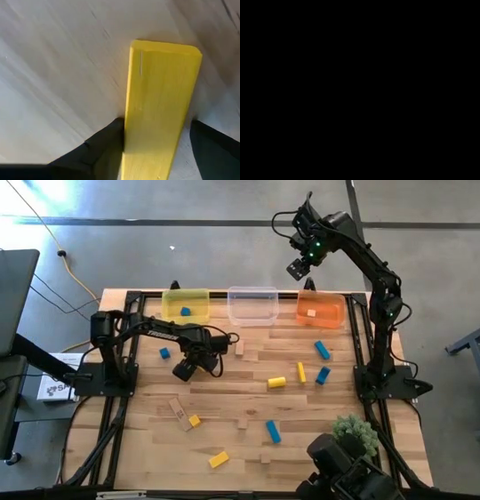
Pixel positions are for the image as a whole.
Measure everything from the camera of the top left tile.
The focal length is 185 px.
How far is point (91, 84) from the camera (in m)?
0.092
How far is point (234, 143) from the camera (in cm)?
7.6
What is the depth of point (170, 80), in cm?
7.7
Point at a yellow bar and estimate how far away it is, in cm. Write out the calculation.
Position in the image: (158, 114)
Edge pixels: (125, 113), (184, 117)
Size in the image = √((184 − 125)² + (117 − 113)²) = 59 px
True size ≈ 2.8 cm
Distance from the camera = focal length × true size ÷ size in the image = 185 × 2.8 ÷ 59 = 8.8 cm
